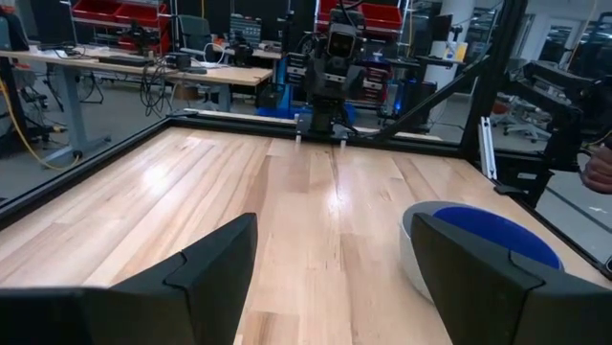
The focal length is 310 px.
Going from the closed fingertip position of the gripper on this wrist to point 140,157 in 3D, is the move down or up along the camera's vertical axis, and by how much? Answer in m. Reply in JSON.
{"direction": "up", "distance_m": 0.053}

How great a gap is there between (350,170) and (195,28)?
345.3 cm

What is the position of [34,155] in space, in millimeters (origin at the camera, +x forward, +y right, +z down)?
(2435, -2177, -158)

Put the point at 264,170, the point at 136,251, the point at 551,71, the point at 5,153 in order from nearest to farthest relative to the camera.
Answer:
1. the point at 136,251
2. the point at 264,170
3. the point at 551,71
4. the point at 5,153

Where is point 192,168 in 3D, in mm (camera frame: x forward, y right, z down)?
(558, -209, -13)

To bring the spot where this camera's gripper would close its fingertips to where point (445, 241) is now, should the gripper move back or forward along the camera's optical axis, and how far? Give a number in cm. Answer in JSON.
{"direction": "back", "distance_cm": 2.5}

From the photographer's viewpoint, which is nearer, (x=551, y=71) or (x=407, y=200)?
(x=407, y=200)

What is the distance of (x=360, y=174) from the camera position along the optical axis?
2.016 ft

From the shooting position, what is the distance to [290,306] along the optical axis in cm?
30.0

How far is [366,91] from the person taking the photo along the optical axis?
570mm

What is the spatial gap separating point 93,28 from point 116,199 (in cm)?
551.4

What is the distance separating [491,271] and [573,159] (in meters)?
0.947

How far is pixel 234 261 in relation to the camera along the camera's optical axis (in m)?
0.084

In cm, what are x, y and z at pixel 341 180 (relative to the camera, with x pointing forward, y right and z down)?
(58.0, 6.2, 0.9)

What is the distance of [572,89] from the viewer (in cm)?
70.7

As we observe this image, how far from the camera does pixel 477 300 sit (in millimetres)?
72

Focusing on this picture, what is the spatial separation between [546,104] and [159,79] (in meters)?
2.044

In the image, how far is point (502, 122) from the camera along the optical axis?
4969 millimetres

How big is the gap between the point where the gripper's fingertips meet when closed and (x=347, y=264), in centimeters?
27.2

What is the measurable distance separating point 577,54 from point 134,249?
5.837 m

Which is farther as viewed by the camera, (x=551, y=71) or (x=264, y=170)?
(x=551, y=71)

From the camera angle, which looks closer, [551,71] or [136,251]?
[136,251]

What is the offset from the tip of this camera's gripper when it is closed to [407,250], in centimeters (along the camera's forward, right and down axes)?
(22.6, 9.8, 6.2)

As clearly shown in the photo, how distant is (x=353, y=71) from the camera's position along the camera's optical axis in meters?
0.542

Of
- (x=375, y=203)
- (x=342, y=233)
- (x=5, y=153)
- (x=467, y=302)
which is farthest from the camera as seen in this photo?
(x=5, y=153)

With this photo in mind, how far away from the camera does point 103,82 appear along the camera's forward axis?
4.618 m

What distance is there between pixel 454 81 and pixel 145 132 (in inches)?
27.70
